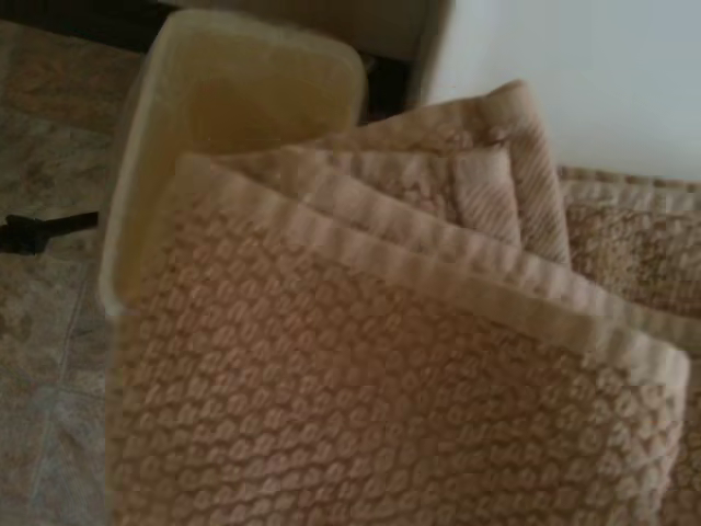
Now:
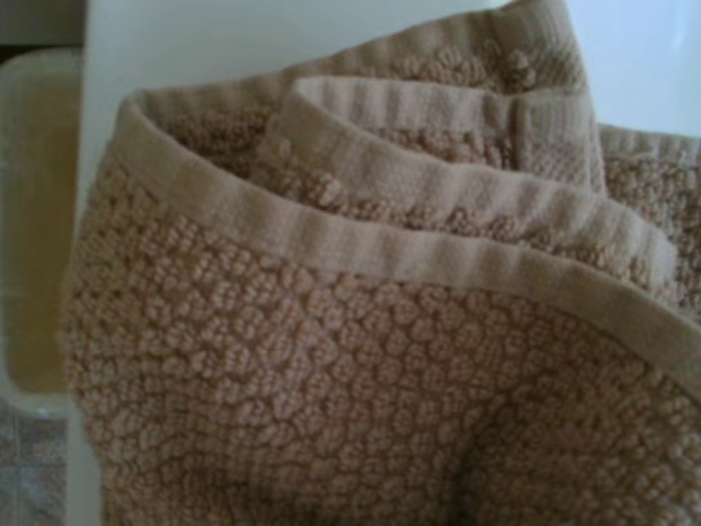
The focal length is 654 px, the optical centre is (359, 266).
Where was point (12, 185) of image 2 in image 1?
[158, 119]
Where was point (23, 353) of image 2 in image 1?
[129, 270]
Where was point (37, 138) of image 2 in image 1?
[189, 83]
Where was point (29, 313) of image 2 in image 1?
[142, 236]
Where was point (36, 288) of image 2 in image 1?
[154, 216]
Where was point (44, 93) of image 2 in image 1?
[206, 45]
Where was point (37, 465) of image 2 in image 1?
[76, 392]
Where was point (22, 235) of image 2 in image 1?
[154, 165]
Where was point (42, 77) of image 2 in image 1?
[208, 30]
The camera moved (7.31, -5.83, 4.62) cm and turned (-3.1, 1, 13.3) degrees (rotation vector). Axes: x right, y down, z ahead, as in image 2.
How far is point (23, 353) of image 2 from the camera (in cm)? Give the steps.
Match in image 1: (129, 270)
Lens distortion: small
With the camera's turn undone = (129, 270) rotated by (3.1, -1, -13.3) degrees = (119, 289)
Disparity in x = 119 - 23 = 96 px
Pixels from centre = 119 - 359 = -240 px
Depth = (focal length × move right - pixels from centre × move ahead) / disparity = (654 × 7.31 - (-240) × 4.62) / 96 = (4780.74 - (-1108.8)) / 96 = 5889.54 / 96 = 61.3 cm
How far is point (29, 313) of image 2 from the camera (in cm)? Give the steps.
Match in image 1: (142, 236)
Lens distortion: small
With the camera's turn undone = (142, 236) rotated by (3.1, -1, -13.3) degrees = (124, 253)
Disparity in x = 124 - 29 = 95 px
Pixels from centre = 124 - 359 = -235 px
Depth = (focal length × move right - pixels from centre × move ahead) / disparity = (654 × 7.31 - (-235) × 4.62) / 95 = (4780.74 - (-1085.7)) / 95 = 5866.44 / 95 = 61.8 cm
